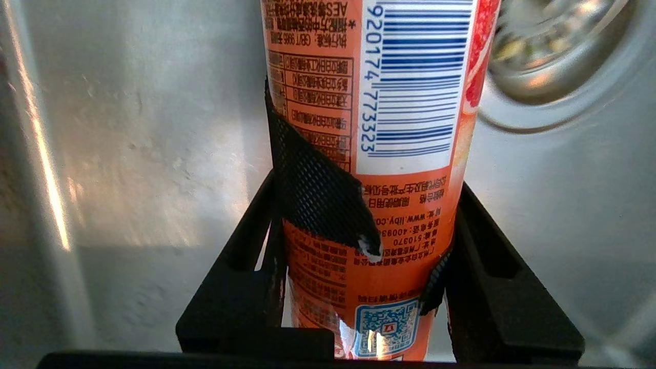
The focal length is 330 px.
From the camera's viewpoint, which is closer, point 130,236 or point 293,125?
point 293,125

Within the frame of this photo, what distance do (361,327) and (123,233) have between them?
15.2 centimetres

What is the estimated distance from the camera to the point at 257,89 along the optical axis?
164 millimetres

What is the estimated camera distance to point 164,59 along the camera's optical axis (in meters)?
0.147

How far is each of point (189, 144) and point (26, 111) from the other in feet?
0.216

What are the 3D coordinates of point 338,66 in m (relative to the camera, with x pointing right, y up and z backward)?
(0.002, 0.025, -0.069)

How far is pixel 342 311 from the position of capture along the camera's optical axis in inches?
3.71

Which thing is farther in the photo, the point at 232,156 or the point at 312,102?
the point at 232,156

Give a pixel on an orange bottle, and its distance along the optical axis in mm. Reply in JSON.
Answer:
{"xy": [369, 153], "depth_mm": 74}

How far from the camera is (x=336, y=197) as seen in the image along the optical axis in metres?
0.080

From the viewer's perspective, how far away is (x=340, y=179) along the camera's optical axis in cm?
7.7

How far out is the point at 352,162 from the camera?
0.076 metres

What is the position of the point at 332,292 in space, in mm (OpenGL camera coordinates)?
(1, -29, -93)

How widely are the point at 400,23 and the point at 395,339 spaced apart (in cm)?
8.4

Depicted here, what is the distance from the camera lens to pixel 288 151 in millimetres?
83

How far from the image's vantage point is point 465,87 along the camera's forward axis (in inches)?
2.90

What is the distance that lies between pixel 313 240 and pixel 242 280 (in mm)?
21

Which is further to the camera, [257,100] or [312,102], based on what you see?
[257,100]
